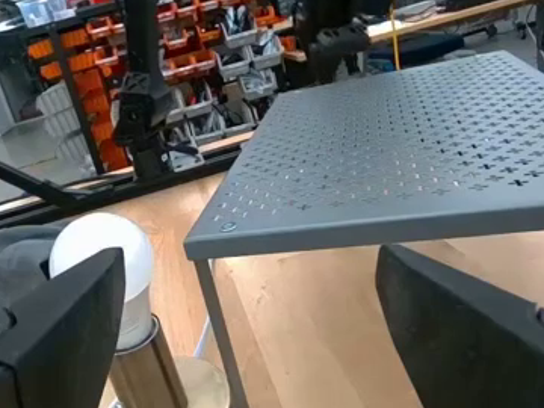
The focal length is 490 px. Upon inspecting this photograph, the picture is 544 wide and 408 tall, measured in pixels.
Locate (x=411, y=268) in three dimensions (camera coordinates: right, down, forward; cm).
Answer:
(2.5, 1.2, 9.6)

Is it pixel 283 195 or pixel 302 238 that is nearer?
pixel 302 238

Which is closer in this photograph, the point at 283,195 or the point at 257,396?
the point at 283,195

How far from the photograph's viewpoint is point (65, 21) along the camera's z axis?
2513 mm

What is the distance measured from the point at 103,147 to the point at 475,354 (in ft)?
9.662

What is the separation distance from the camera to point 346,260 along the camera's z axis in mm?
471

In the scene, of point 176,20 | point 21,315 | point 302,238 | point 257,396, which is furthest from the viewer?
point 176,20

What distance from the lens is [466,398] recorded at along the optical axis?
83 mm

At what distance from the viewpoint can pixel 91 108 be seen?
2717 mm

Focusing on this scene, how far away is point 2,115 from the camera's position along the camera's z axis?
529.6 cm

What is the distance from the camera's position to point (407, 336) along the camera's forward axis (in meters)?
0.099

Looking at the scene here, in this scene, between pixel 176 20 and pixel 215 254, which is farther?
pixel 176 20

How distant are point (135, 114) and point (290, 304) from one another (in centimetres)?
41.0

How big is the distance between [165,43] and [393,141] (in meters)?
2.190

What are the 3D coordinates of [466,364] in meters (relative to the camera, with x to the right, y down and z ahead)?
(0.030, 0.025, 0.082)

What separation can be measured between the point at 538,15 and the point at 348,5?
2643mm

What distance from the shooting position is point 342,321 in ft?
1.285

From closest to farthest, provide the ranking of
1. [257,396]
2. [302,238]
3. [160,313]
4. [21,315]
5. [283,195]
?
[21,315] → [302,238] → [283,195] → [257,396] → [160,313]

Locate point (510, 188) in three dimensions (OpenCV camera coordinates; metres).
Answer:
(0.103, -0.007, 0.231)

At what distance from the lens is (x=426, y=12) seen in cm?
262.9

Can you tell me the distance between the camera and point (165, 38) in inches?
89.96

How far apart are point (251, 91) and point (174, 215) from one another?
182.4cm

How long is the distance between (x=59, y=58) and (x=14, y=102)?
328.1cm
